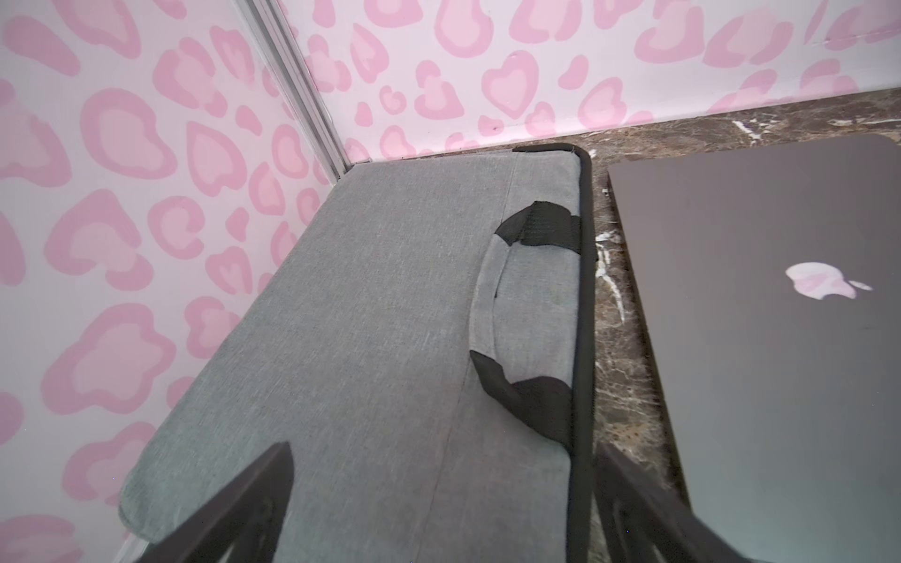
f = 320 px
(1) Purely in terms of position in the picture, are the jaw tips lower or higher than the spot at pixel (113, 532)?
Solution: Higher
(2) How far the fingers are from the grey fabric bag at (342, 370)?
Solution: Around 16 centimetres
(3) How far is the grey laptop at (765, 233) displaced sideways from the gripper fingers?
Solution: Right 25 centimetres
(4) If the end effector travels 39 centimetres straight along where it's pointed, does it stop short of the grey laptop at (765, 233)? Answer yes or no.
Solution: No
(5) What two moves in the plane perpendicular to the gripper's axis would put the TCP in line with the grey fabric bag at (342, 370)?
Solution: Left 7 centimetres and down 7 centimetres
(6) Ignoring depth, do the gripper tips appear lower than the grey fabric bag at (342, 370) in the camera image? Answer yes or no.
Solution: Yes
